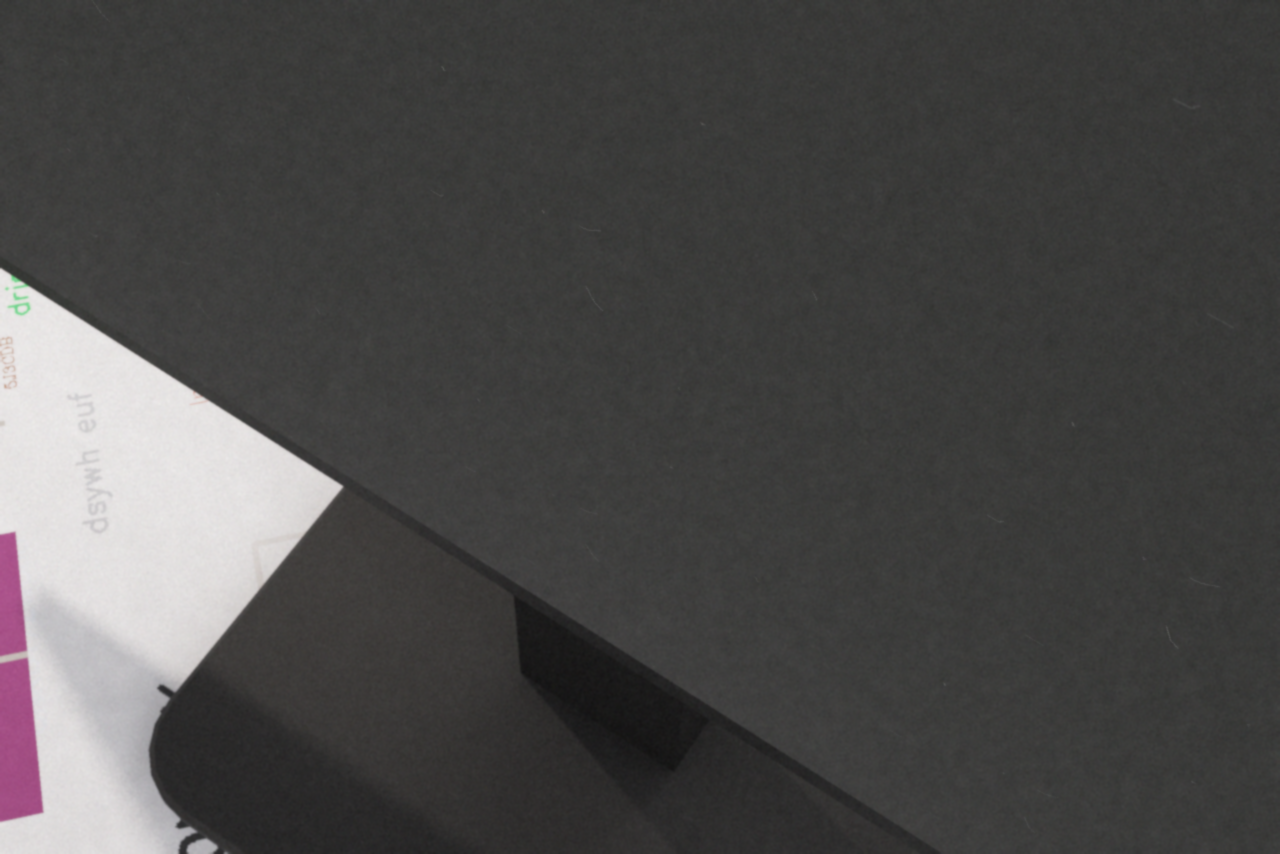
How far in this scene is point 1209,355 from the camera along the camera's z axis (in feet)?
0.805

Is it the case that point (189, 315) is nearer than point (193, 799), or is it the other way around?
point (189, 315)

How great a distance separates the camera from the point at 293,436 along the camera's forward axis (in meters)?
0.494

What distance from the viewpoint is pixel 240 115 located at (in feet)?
1.181

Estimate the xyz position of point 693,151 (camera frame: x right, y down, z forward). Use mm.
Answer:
(8, -40, 279)

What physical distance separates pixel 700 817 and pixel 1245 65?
1.287 ft

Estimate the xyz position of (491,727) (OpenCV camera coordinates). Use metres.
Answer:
(-0.044, 0.089, 0.573)

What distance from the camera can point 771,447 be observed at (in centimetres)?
33.9

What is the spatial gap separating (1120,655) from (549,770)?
274 mm

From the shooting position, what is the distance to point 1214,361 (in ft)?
0.806

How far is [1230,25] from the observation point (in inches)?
7.87

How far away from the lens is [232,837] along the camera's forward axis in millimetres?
556

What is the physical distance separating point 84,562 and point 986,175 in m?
0.428

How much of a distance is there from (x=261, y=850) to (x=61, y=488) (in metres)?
0.141

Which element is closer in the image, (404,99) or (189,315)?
(404,99)

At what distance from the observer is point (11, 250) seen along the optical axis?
511mm

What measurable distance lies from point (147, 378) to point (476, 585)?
0.443ft

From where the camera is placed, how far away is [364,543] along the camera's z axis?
1.963 ft

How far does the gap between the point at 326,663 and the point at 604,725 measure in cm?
8.6

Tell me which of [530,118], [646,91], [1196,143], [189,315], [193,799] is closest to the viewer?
[1196,143]

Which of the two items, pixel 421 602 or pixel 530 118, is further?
pixel 421 602

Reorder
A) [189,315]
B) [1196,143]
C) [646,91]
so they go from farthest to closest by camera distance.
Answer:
[189,315] > [646,91] > [1196,143]

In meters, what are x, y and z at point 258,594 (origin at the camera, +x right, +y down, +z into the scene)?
(-0.117, 0.051, 0.591)
